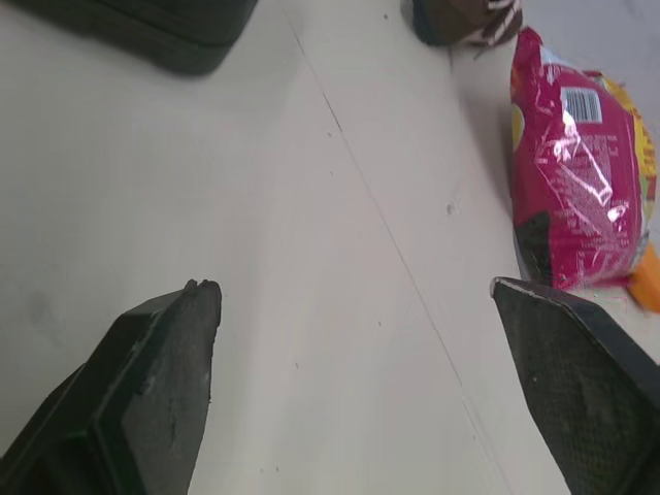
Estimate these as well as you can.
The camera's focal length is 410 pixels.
Operator: Tell me which of the spot at pixel (636, 137) and the spot at pixel (270, 416) is more distant from the lens. Return JSON.
Robot: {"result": "spot at pixel (636, 137)"}
Operator: I need to know which is nearer the camera, the spot at pixel (579, 233) or the spot at pixel (536, 413). Return JSON.
Robot: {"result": "spot at pixel (536, 413)"}
Operator: Please tell me the depth of the spot at pixel (391, 275) as seen from the camera. Measure in centimetres. Return JSON.
Robot: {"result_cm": 25.0}
Operator: Say which is nearer to the lens: the spot at pixel (509, 286) or the spot at pixel (622, 215). Return JSON.
Robot: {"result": "spot at pixel (509, 286)"}
Operator: How far does the spot at pixel (270, 416) sit from the spot at pixel (579, 233) in centimetres? Return JSON.
Robot: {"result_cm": 26.6}
Operator: How far from the spot at pixel (509, 286) is the spot at pixel (636, 137) in centimetres? Return JSON.
Robot: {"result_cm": 33.0}
